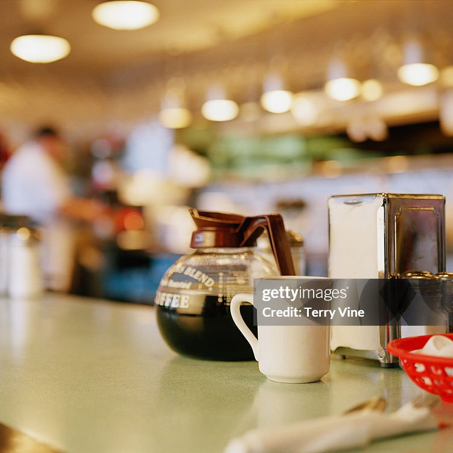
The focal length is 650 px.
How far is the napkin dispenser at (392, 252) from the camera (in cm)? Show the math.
Edges: (387, 193), (387, 366)
True size: about 25.5 cm
Apparent size = 366 - 193 = 173 px
Depth = focal length * true size / apparent size = 650 * 25.5 / 173 = 95.8 cm
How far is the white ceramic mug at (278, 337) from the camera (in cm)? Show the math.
Edges: (280, 276), (280, 382)
True size: about 13.7 cm
Apparent size = 382 - 276 = 106 px
Depth = focal length * true size / apparent size = 650 * 13.7 / 106 = 84.0 cm
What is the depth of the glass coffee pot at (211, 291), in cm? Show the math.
Edges: (226, 212), (226, 361)
True size: about 23.4 cm
Apparent size = 361 - 212 = 149 px
Depth = focal length * true size / apparent size = 650 * 23.4 / 149 = 102.1 cm
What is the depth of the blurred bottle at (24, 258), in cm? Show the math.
Edges: (24, 227), (24, 298)
True size: about 23.4 cm
Apparent size = 298 - 227 = 71 px
Depth = focal length * true size / apparent size = 650 * 23.4 / 71 = 214.2 cm
